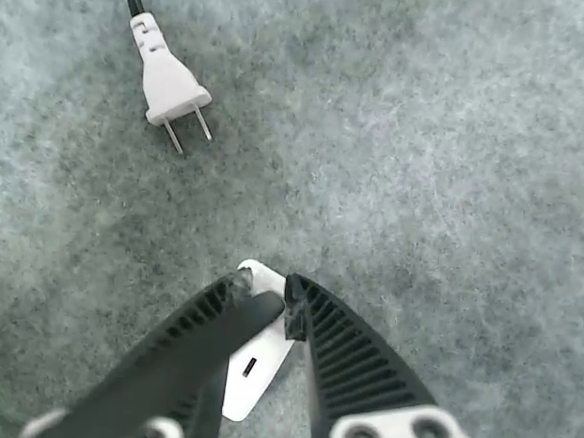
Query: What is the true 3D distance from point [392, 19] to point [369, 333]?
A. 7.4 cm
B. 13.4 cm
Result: B
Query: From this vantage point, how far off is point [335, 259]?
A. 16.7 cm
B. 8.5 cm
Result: A
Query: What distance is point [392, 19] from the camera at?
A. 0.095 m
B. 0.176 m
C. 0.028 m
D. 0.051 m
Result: B
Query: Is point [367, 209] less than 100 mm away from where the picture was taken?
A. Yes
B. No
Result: B
